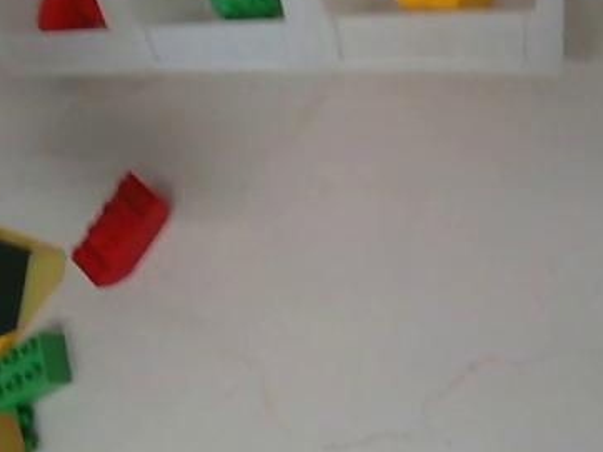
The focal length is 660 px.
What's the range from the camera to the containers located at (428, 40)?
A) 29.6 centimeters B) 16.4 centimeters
A
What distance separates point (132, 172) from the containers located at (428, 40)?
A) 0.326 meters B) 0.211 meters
B
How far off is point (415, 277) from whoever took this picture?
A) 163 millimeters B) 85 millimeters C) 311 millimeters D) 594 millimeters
C
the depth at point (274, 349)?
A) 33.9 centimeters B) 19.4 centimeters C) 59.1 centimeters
A
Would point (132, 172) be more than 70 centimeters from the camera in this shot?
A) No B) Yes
A
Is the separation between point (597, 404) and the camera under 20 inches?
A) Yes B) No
A
